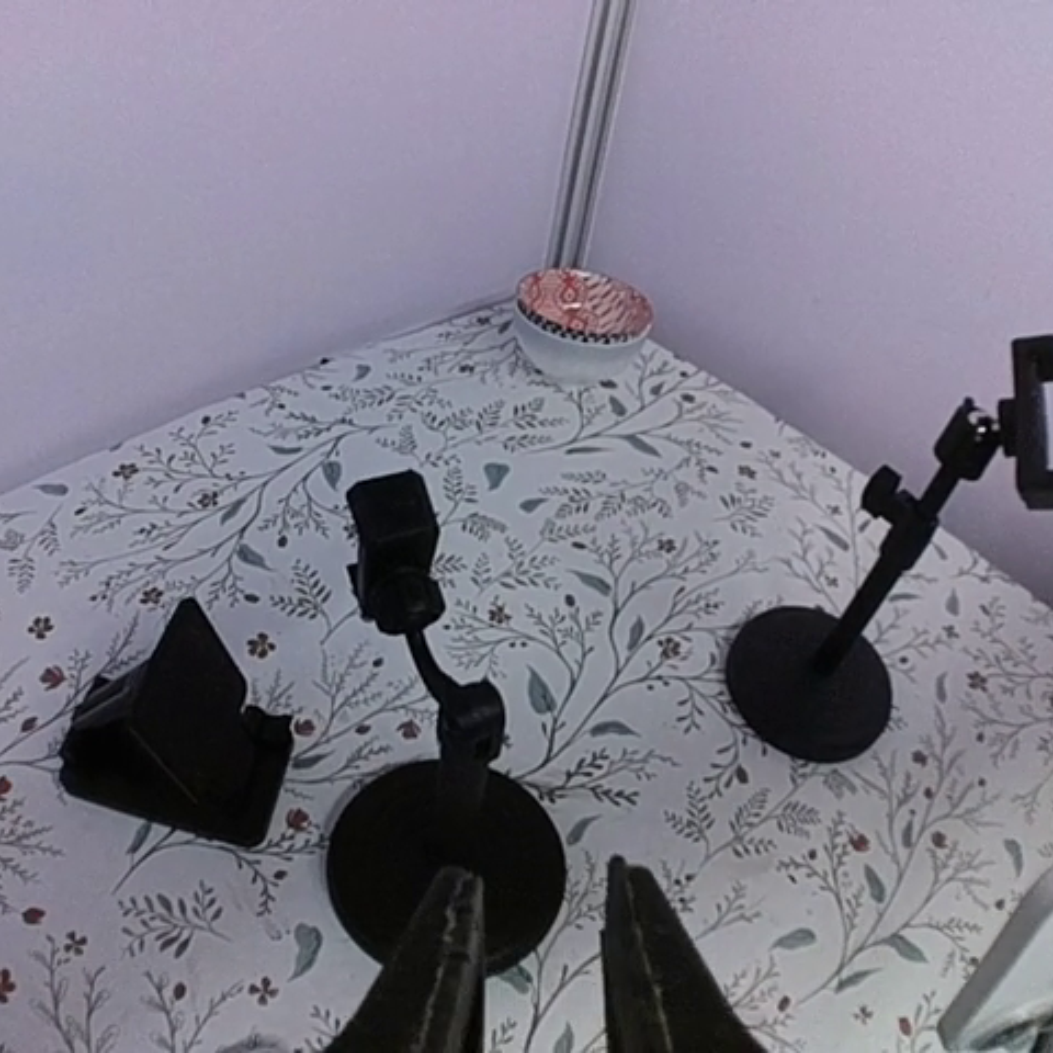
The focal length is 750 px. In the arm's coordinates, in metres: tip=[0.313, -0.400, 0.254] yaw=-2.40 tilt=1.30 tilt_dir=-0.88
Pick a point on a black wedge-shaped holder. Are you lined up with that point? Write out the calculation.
Black wedge-shaped holder: pixel (176, 725)
Where the gripper would land if it went straight down: below the image
Error right in the image: about -0.124 m
Error up in the image: about 0.113 m
Image right, in the arm's axes = (cos(yaw), sin(yaw)) = (cos(-2.40), sin(-2.40)) = (-0.737, -0.675)
Image up, in the arm's axes = (-sin(yaw), cos(yaw)) = (0.675, -0.737)
Move = error right * image right + error up * image up = -0.124 * (-0.737, -0.675) + 0.113 * (0.675, -0.737) = (0.168, 0.000) m
New position = tip + move = (0.313, -0.400) + (0.168, 0.000) = (0.481, -0.400) m
Distance to move = sqrt(0.168^2 + 0.000^2) = 0.168 m
Lined up (within 0.02 m)? 0.168 >= 0.02, so no
